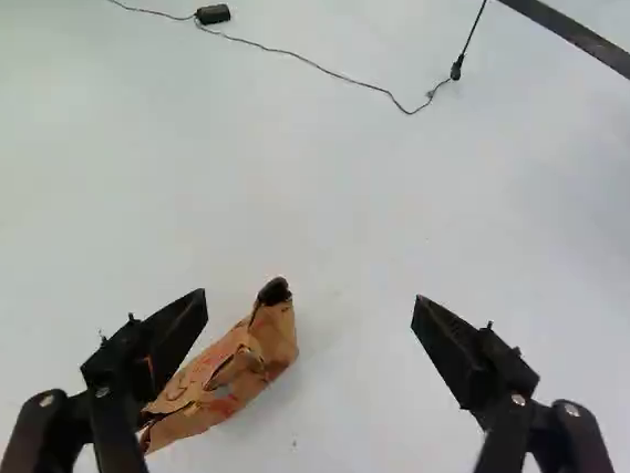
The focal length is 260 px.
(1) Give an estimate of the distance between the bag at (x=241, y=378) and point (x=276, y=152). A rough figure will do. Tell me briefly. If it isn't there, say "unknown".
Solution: Just about 883 millimeters.
